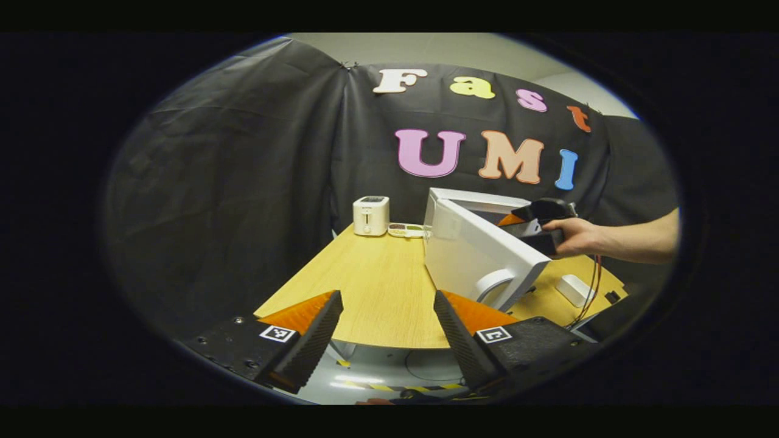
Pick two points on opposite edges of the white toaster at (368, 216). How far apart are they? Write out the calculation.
Actual size ≈ 13.5 cm
Opposite edges: (352, 216), (389, 216)
Size in the image = 389 - 352 = 37 px
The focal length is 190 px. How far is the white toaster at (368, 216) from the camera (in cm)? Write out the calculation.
Distance = focal length × actual size / size in the image = 190 × 13.5 / 37 = 69.3 cm
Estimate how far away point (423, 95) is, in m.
0.687
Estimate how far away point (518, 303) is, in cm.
35.4
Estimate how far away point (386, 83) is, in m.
0.680
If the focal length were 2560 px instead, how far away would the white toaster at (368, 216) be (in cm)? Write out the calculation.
Distance = focal length × actual size / size in the image = 2560 × 13.5 / 37 = 934.1 cm
